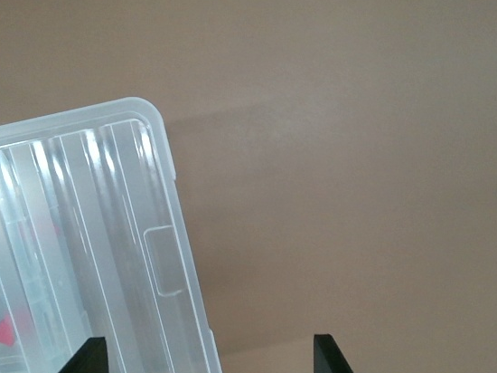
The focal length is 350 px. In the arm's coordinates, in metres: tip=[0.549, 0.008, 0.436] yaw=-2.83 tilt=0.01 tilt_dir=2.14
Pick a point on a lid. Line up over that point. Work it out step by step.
Lid: at (66, 248)
Going straight down, the gripper lands at: (224, 216)
Offset right in the picture: about -0.203 m
Offset up in the picture: about -0.021 m
Picture right, in the arm's axes = (cos(yaw), sin(yaw)) = (cos(-2.83), sin(-2.83)) = (-0.952, -0.307)
Picture up, in the arm's axes = (-sin(yaw), cos(yaw)) = (0.307, -0.952)
Move = offset right * picture right + offset up * picture up = -0.203 * (-0.952, -0.307) + (-0.021) * (0.307, -0.952) = (0.187, 0.082) m
Goal = tip + move = (0.549, 0.008) + (0.187, 0.082) = (0.736, 0.090) m
Distance to move = sqrt(0.187^2 + 0.082^2) = 0.204 m
Lined up before the move (within 0.02 m)? 0.204 >= 0.02, so no
